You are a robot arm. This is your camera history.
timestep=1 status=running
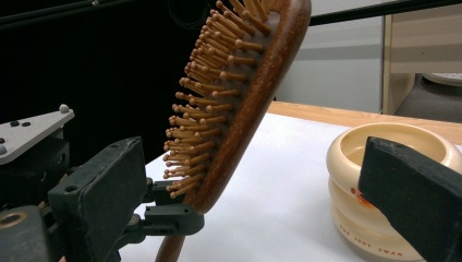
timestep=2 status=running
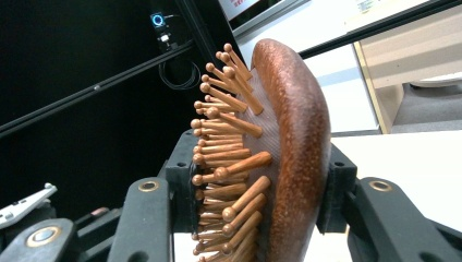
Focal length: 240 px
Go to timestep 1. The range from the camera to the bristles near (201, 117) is 11.7 centimeters.
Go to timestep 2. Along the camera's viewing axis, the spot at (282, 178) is 6.7 centimeters out.
